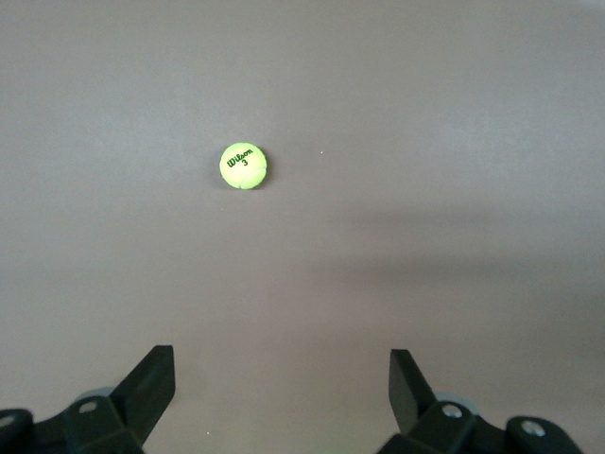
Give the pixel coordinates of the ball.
(244, 165)
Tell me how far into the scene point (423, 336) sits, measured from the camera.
64.1cm
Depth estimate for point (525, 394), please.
66.6cm
